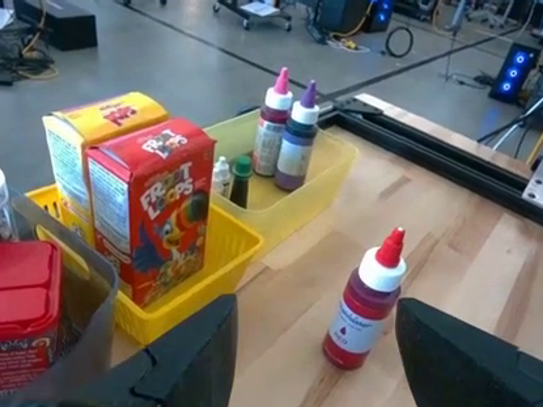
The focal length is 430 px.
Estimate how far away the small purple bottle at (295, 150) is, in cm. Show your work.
Physical size: about 11.5 cm
Edges: (286, 188), (313, 82)
Size in pixels = sqrt((313 - 286)^2 + (188 - 82)^2) = 109 px
Distance = focal length * physical size / size in pixels = 430 * 11.5 / 109 = 45.4 cm
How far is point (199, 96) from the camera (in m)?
2.683
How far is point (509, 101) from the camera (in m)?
3.649
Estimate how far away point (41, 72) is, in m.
2.514
